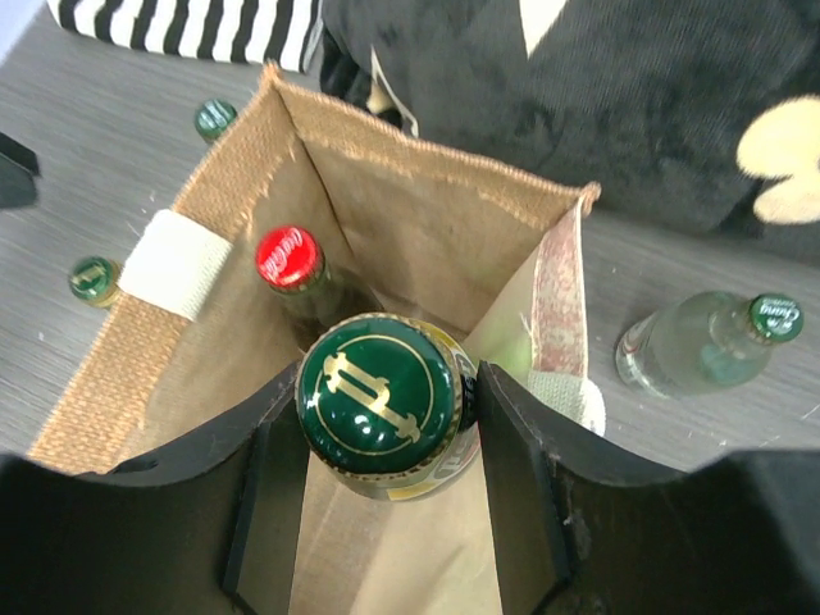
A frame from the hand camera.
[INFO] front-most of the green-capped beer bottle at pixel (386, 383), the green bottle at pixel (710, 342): green-capped beer bottle
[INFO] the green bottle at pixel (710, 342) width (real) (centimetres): 6
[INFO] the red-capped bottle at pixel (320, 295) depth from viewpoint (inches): 9
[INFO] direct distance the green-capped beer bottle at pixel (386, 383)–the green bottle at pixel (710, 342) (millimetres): 257
